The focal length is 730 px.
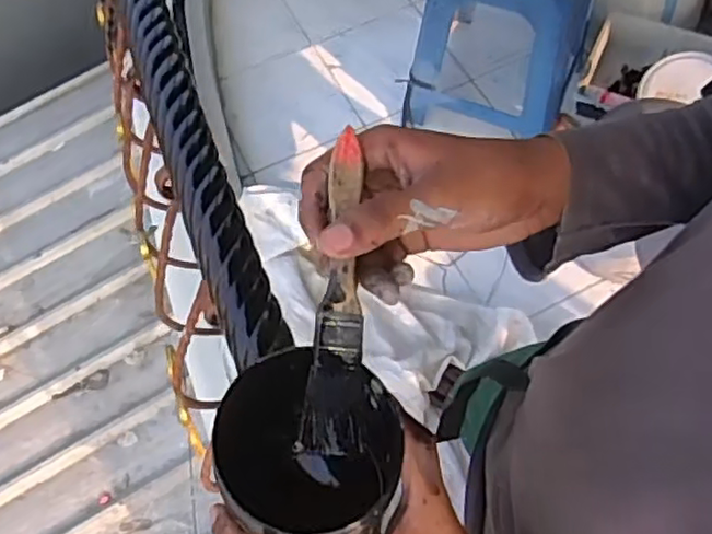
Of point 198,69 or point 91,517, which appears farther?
point 91,517

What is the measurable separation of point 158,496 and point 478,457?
1.971 m

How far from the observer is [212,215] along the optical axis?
0.560m

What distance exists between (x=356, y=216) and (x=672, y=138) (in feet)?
0.614

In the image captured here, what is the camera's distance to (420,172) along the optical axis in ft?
1.198

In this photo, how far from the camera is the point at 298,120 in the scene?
1765 millimetres

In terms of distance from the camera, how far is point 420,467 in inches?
14.34

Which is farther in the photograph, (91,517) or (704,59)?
(91,517)

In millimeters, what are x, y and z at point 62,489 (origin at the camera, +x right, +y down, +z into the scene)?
(-952, 720, 2380)

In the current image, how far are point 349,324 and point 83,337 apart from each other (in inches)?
95.88

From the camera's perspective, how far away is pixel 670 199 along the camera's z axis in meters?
0.402

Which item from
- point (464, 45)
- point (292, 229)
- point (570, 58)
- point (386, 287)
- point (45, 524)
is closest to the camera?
point (386, 287)

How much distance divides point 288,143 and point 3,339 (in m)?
1.497

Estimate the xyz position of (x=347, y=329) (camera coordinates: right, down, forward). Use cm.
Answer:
(-0.4, 2.9, 34.1)

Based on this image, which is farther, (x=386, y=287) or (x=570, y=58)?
(x=570, y=58)

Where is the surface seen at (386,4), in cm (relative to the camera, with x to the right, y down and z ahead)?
(8.2, -70.4, 192.4)

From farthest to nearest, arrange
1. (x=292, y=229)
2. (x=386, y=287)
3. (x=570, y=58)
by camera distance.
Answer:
(x=570, y=58) → (x=292, y=229) → (x=386, y=287)

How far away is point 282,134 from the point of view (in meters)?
1.751

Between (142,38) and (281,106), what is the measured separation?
3.740 ft

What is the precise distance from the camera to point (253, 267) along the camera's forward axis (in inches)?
21.55

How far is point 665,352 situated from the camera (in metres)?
0.341

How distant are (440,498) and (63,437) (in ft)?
7.768

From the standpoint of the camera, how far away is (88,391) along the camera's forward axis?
8.216 feet
